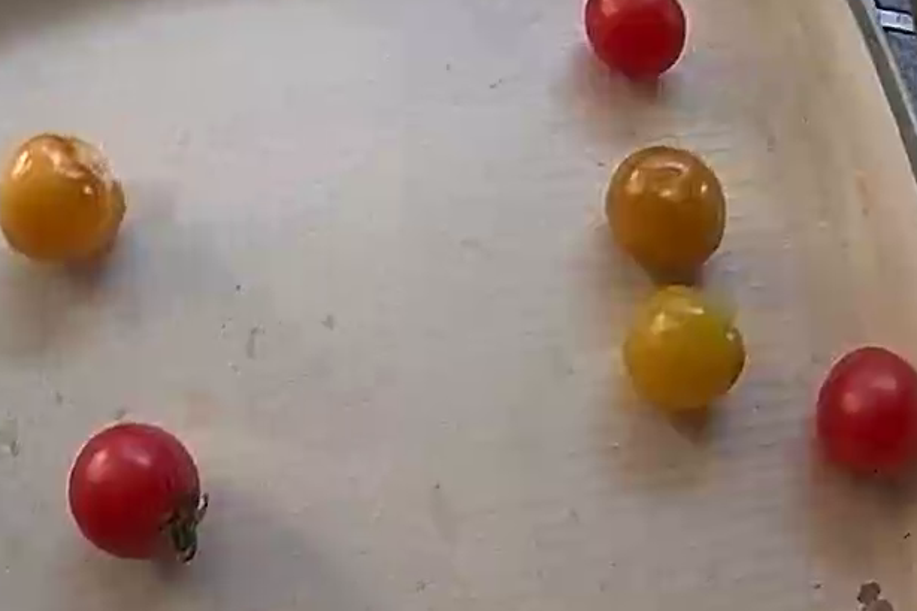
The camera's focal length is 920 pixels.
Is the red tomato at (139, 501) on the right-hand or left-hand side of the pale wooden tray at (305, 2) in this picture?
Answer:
left
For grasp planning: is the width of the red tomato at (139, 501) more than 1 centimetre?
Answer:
yes
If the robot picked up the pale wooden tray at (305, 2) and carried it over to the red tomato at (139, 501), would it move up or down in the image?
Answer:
down
